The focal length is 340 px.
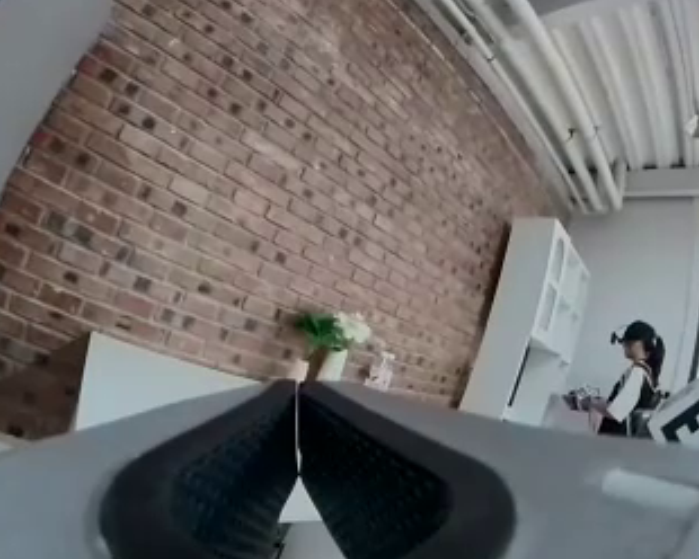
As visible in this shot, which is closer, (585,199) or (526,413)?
(526,413)

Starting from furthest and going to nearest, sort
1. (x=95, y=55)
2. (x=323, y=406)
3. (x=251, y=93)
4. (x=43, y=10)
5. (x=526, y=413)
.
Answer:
(x=526, y=413) → (x=251, y=93) → (x=95, y=55) → (x=43, y=10) → (x=323, y=406)

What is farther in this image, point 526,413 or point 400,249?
point 526,413

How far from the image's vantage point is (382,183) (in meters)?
1.303

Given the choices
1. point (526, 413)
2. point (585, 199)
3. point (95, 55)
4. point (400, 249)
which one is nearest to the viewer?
point (95, 55)

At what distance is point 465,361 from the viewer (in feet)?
6.299

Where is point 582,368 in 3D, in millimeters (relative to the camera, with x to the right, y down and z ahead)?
(1788, 723, 2440)

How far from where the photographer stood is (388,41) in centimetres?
121.7

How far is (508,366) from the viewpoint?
1.698 metres

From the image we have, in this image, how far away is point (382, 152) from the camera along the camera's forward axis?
1277mm

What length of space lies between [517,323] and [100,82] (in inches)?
79.23

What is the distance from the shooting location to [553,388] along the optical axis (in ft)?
7.174

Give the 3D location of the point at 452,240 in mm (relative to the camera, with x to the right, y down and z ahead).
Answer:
(506, -184, 1656)

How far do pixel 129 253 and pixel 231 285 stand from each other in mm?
312

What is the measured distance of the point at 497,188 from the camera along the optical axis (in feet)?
6.178

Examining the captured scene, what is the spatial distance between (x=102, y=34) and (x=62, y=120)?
0.266 metres

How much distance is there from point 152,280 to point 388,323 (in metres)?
0.950

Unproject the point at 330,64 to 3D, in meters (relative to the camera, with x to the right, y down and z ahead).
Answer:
(-0.049, -0.768, 1.060)

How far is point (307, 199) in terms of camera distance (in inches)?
43.34

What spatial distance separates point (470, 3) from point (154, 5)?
4.305 ft

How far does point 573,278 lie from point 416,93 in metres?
1.618

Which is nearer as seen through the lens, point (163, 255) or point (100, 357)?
point (100, 357)

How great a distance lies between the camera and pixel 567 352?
224.7 centimetres
